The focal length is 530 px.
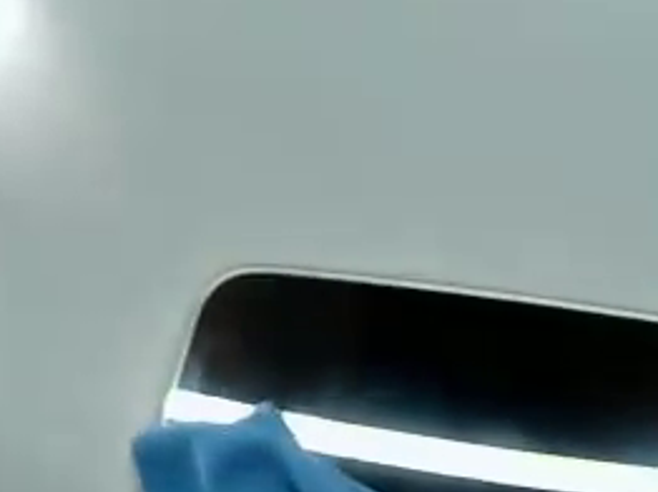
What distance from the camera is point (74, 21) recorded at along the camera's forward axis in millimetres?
317

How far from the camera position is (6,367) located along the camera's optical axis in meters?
0.179

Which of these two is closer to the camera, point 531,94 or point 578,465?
point 578,465

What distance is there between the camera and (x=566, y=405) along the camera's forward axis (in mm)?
132

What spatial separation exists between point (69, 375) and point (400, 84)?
173mm

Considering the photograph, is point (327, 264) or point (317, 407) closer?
point (317, 407)

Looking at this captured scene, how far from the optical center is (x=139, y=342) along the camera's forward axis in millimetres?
173

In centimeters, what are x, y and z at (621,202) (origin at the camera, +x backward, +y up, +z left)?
(-16.6, 1.9, -10.3)

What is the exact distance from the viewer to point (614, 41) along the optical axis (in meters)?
0.209

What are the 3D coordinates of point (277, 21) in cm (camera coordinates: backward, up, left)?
(-25.5, 11.6, 2.3)

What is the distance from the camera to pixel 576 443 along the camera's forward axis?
0.126 m

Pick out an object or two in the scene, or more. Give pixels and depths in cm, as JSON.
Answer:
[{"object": "round white table", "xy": [267, 94], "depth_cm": 22.4}]

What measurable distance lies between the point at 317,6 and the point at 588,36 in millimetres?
134

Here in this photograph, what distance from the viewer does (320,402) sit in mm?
146

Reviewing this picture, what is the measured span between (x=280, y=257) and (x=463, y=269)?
61 mm

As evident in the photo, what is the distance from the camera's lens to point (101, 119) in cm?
24.5
